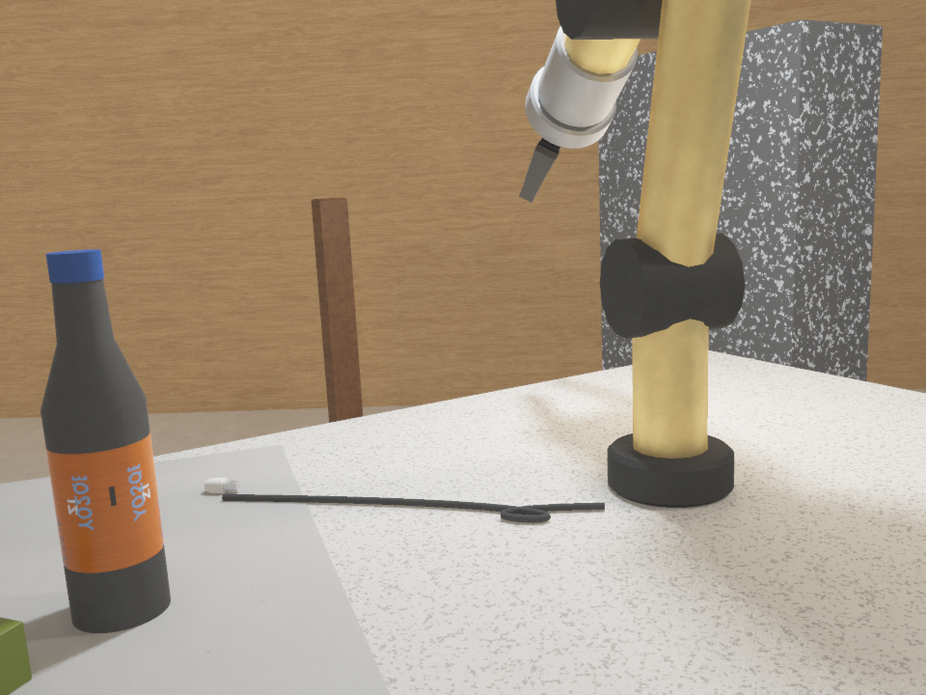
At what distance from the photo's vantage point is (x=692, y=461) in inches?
26.51

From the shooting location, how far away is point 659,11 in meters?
0.65

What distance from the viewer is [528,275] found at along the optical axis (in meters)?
4.08

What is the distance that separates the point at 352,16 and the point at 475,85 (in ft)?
2.10

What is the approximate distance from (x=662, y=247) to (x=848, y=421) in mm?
367

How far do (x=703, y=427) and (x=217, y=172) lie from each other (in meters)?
3.75

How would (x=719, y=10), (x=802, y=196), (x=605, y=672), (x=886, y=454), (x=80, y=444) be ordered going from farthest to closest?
(x=802, y=196) → (x=886, y=454) → (x=719, y=10) → (x=80, y=444) → (x=605, y=672)

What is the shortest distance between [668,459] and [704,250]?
168mm

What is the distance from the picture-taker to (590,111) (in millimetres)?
762

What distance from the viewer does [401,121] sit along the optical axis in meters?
3.97

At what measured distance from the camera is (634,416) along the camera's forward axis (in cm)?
70.4

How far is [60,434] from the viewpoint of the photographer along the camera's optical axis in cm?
49.8

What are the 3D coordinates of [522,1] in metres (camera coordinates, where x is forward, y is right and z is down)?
(3.838, 0.268, -1.563)

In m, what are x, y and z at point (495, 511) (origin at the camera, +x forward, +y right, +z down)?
(0.680, 0.026, 0.131)

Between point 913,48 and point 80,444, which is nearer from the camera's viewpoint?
point 80,444

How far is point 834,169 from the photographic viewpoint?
4.841 feet

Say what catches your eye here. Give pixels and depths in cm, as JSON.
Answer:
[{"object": "plug", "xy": [221, 486], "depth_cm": 74.6}]

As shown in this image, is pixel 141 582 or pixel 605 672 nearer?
pixel 605 672
